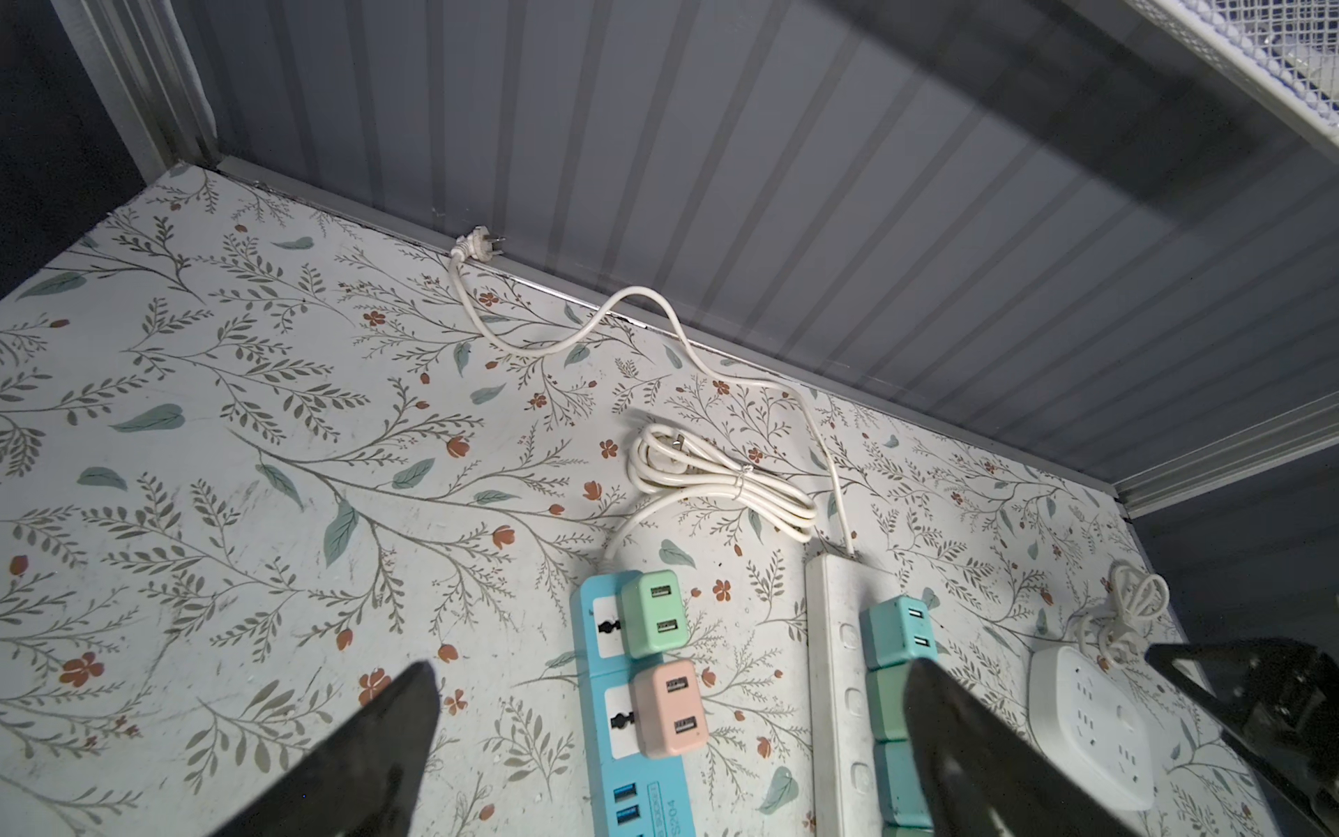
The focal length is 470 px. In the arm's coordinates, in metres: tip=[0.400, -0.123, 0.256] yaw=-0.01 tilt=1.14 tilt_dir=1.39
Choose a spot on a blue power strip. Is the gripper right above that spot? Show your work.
Blue power strip: at (625, 772)
Where the gripper would land: (520, 759)
Offset right in the picture ~ 0.055 m
Offset up in the picture ~ -0.007 m
Picture right, in the arm's axes = (cos(yaw), sin(yaw)) = (cos(-0.01), sin(-0.01)) = (1.000, -0.010)
Picture up, in the arm's axes = (-sin(yaw), cos(yaw)) = (0.010, 1.000)
Move = offset right * picture right + offset up * picture up = 0.055 * (1.000, -0.010) + (-0.007) * (0.010, 1.000) = (0.055, -0.008) m
New position = tip + move = (0.400, -0.123) + (0.055, -0.008) = (0.455, -0.131) m
Distance to move = sqrt(0.055**2 + (-0.008)**2) = 0.056 m
Lined up (within 0.02 m)? 0.056 >= 0.02, so no
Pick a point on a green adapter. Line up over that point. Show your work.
Green adapter: at (653, 613)
Where the gripper would land: (520, 759)
Offset right in the picture ~ 0.053 m
Offset up in the picture ~ 0.062 m
Picture right, in the arm's axes = (cos(yaw), sin(yaw)) = (cos(-0.01), sin(-0.01)) = (1.000, -0.010)
Picture up, in the arm's axes = (-sin(yaw), cos(yaw)) = (0.010, 1.000)
Move = offset right * picture right + offset up * picture up = 0.053 * (1.000, -0.010) + 0.062 * (0.010, 1.000) = (0.054, 0.061) m
New position = tip + move = (0.400, -0.123) + (0.054, 0.061) = (0.454, -0.062) m
Distance to move = sqrt(0.054**2 + 0.061**2) = 0.081 m
Lined up before the move (within 0.02 m)? 0.081 >= 0.02, so no
